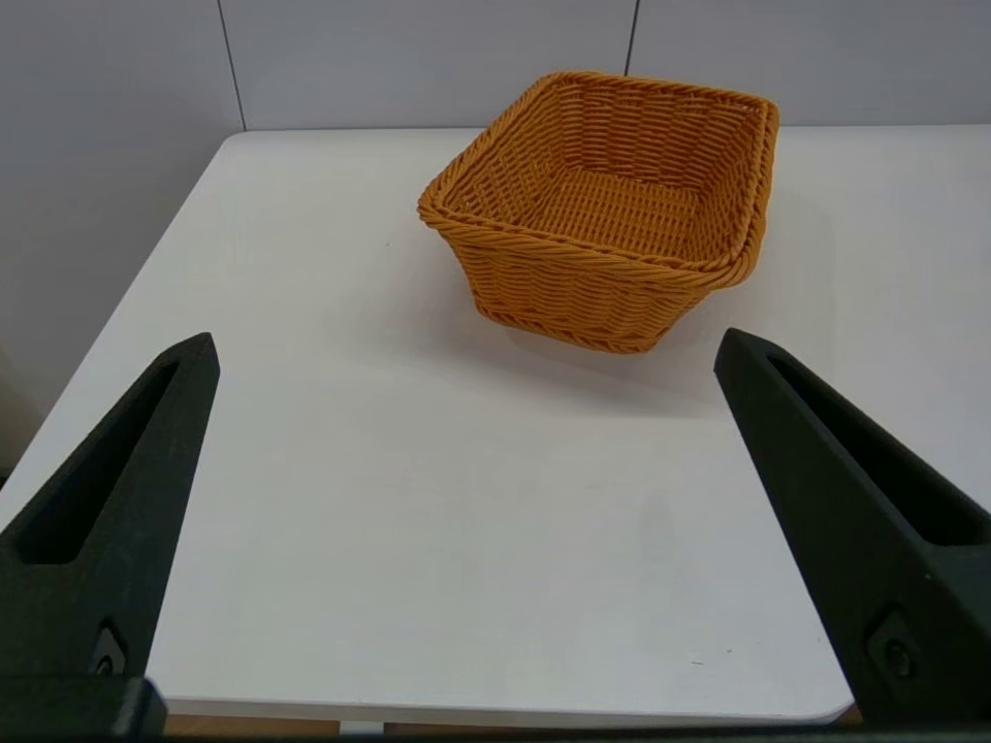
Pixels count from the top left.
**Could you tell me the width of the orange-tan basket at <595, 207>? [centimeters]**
approx. 19.9cm

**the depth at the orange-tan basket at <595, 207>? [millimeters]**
approx. 553mm

